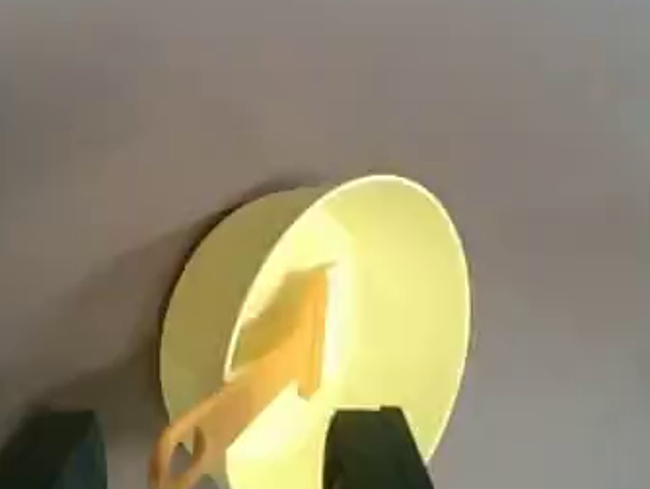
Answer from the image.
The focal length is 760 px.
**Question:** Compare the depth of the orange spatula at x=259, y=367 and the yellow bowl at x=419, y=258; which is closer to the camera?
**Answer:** the orange spatula

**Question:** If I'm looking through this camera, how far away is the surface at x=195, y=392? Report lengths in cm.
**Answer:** 21.1 cm

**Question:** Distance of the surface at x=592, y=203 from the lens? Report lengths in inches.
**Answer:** 18.1 in

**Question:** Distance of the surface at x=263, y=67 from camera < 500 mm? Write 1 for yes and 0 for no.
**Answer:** 1

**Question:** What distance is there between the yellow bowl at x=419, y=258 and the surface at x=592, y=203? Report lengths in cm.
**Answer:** 22.7 cm

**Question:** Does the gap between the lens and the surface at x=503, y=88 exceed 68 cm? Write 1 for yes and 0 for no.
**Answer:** 0

